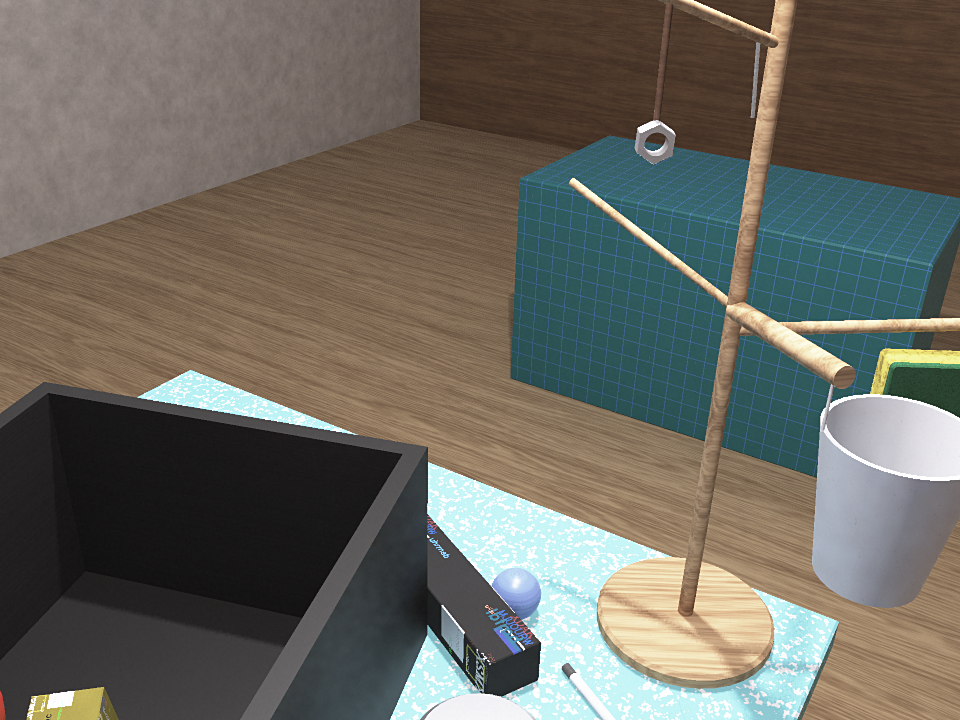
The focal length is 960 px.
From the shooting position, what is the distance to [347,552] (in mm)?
555

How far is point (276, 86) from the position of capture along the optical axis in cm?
383.5

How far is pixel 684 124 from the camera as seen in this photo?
13.099 feet

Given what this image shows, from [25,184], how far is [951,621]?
281.2cm

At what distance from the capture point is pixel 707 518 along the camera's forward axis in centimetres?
69.8

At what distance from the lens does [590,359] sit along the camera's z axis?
2.27m

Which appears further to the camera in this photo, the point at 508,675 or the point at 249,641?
the point at 249,641

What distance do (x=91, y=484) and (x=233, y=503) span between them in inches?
4.73

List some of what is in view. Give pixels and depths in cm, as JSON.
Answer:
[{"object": "cup", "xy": [880, 507], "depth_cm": 52.6}, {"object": "nut", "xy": [664, 150], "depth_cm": 51.6}]

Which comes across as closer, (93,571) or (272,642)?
(272,642)

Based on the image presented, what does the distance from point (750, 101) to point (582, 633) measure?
11.323 feet

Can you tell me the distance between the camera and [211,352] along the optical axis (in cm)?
250.8

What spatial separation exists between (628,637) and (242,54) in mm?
3375

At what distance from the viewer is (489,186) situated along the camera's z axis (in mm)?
3806

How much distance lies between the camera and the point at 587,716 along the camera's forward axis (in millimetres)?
670

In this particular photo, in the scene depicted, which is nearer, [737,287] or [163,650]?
[737,287]

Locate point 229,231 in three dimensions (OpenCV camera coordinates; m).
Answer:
(-0.854, -0.438, 3.290)

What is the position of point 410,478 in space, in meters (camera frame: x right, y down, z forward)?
(-0.045, 0.077, 0.624)
